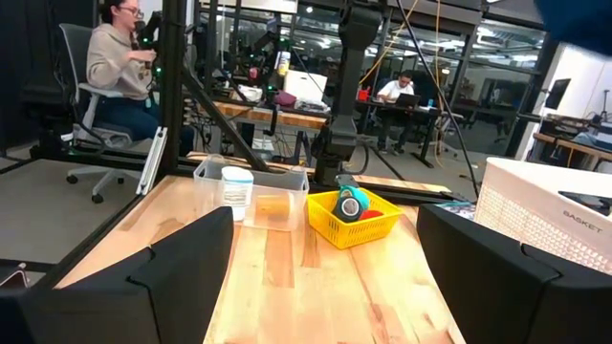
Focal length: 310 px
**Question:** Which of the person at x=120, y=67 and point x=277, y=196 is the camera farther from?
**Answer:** the person at x=120, y=67

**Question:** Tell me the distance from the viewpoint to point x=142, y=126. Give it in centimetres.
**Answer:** 211.7cm

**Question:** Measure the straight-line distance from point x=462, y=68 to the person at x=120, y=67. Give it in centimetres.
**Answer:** 433.3cm

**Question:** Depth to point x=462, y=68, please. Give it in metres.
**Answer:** 4.455m

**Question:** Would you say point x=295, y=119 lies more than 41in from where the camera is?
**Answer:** yep

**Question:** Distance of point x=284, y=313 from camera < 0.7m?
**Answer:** yep

